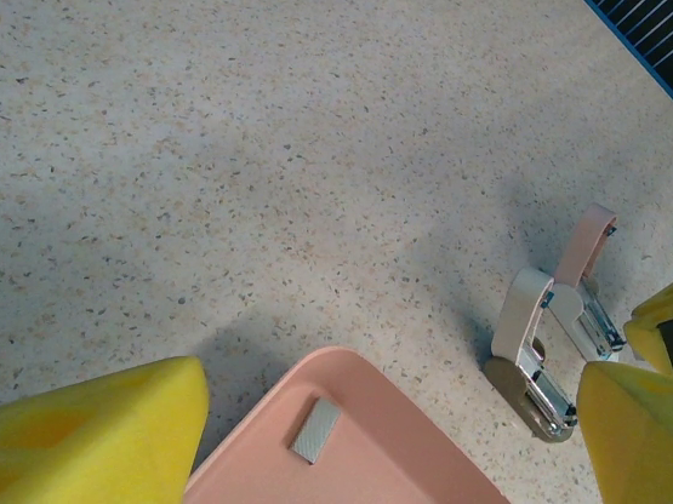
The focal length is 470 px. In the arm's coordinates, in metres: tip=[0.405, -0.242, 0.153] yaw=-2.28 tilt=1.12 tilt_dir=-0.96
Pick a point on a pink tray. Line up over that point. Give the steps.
Pink tray: pixel (386, 454)
Going straight down, the gripper lands at: (244, 454)
Gap right in the image ≈ 0.066 m
Gap up in the image ≈ 0.004 m
Image right, in the arm's axes = (cos(yaw), sin(yaw)) = (cos(-2.28), sin(-2.28)) = (-0.651, -0.759)
Image up, in the arm's axes = (-sin(yaw), cos(yaw)) = (0.759, -0.651)
Move = gap right × image right + gap up × image up = 0.066 × (-0.651, -0.759) + 0.004 × (0.759, -0.651) = (-0.040, -0.053) m
Goal = tip + move = (0.405, -0.242) + (-0.040, -0.053) = (0.365, -0.295) m
Length of the move = √((-0.040)² + (-0.053)²) = 0.066 m
Lined up to begin with (within 0.02 m)? 0.066 ≥ 0.02, so no
